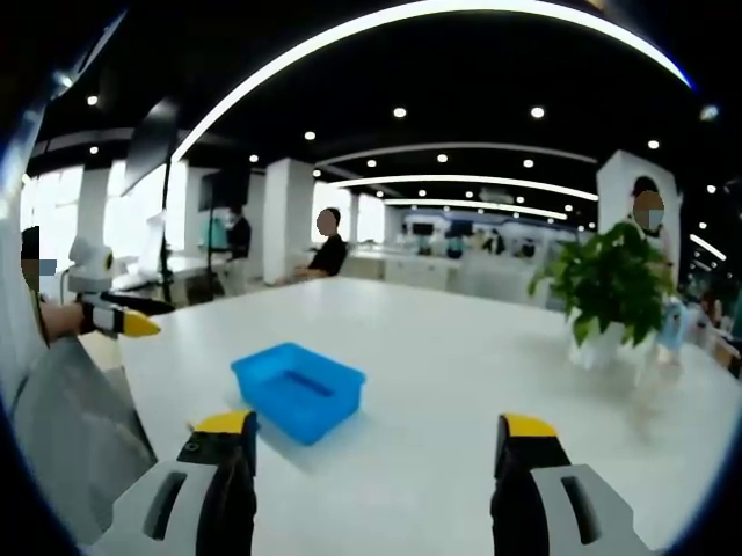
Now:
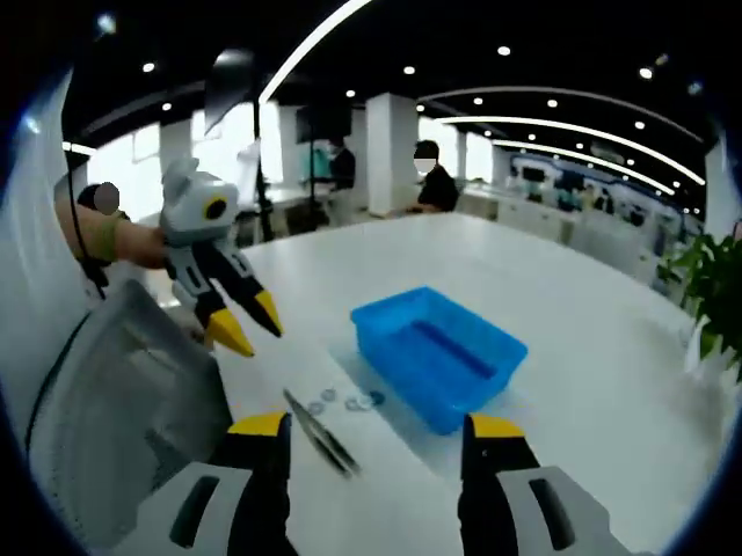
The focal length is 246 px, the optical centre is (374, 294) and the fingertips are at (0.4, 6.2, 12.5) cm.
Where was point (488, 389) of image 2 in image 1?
[336, 407]
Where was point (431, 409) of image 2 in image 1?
[291, 425]
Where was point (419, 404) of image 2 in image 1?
[286, 426]
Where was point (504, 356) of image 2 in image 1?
[344, 382]
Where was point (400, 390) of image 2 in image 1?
[273, 419]
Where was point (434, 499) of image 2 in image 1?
[307, 492]
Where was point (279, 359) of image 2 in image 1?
[181, 402]
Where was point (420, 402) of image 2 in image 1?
[286, 424]
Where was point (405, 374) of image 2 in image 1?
[275, 407]
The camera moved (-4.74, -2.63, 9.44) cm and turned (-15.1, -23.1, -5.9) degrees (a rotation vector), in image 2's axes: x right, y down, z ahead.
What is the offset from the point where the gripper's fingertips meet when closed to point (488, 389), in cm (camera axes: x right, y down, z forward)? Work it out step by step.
Same point in image 1: (336, 407)
Lens distortion: too large to triangulate
Estimated depth ≈ 17.7 cm
Right of the camera ≈ 9.4 cm
Down from the camera ≈ 7.8 cm
From the fingertips = (right, down, depth) - fingertips = (9.4, 7.8, 17.7) - (0.4, 6.2, 12.5) = (9.0, 1.6, 5.2) cm
Between the fingers? no
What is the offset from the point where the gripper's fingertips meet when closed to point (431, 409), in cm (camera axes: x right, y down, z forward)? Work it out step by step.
Same point in image 1: (291, 425)
Lens distortion: too large to triangulate
Estimated depth ≈ 19.1 cm
Right of the camera ≈ 4.9 cm
Down from the camera ≈ 9.8 cm
From the fingertips = (right, down, depth) - fingertips = (4.9, 9.8, 19.1) - (0.4, 6.2, 12.5) = (4.5, 3.6, 6.6) cm
Between the fingers? no
